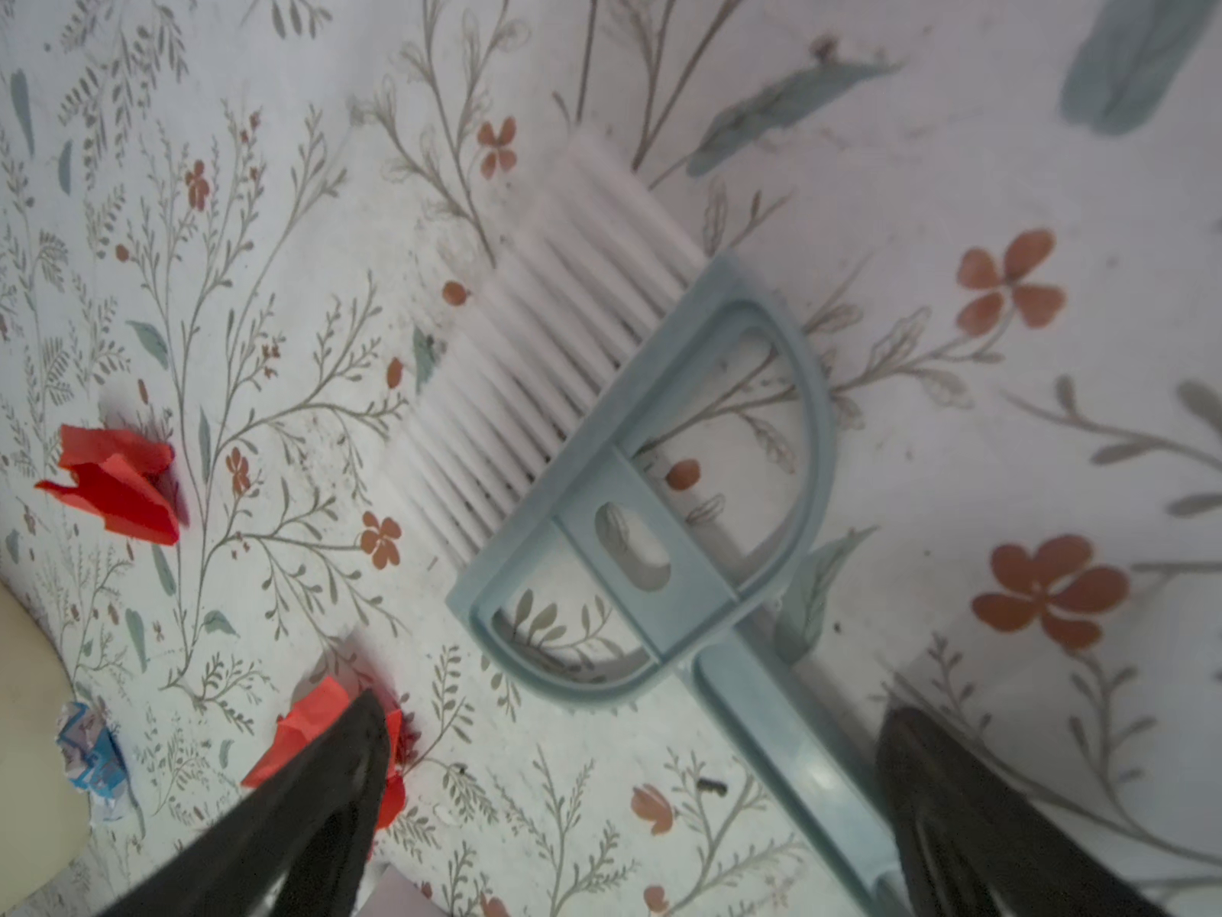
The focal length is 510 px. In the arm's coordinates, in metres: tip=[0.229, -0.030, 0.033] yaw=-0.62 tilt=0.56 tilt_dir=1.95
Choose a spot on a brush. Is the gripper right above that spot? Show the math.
Brush: pixel (606, 484)
Going straight down, the gripper lands at: (678, 674)
Gap right in the image ≈ -0.017 m
Gap up in the image ≈ 0.039 m
Image right, in the arm's axes = (cos(yaw), sin(yaw)) = (cos(-0.62), sin(-0.62)) = (0.814, -0.581)
Image up, in the arm's axes = (-sin(yaw), cos(yaw)) = (0.581, 0.814)
Move = gap right × image right + gap up × image up = -0.017 × (0.814, -0.581) + 0.039 × (0.581, 0.814) = (0.009, 0.042) m
Goal = tip + move = (0.229, -0.030) + (0.009, 0.042) = (0.238, 0.012) m
Distance to move = √(0.009² + 0.042²) = 0.043 m
Lined up (within 0.02 m)? 0.043 ≥ 0.02, so no
